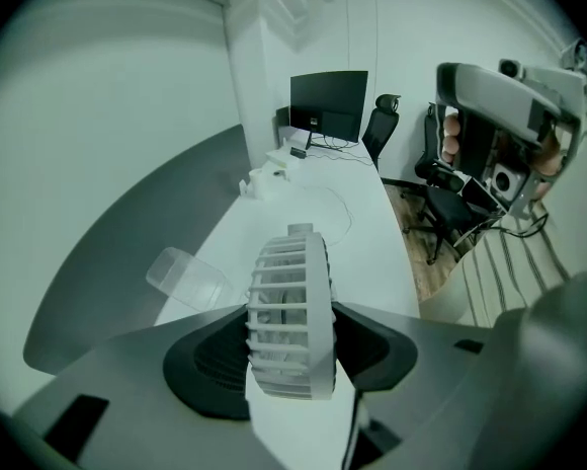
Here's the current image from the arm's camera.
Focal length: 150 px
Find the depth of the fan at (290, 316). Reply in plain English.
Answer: The picture puts the fan at (290, 316) at a depth of 0.082 m.
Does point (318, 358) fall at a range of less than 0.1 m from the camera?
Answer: yes
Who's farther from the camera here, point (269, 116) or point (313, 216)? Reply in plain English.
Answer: When point (269, 116) and point (313, 216) are compared by camera distance, the farther is point (269, 116).
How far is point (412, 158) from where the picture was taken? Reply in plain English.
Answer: Point (412, 158) is at a depth of 1.553 m.
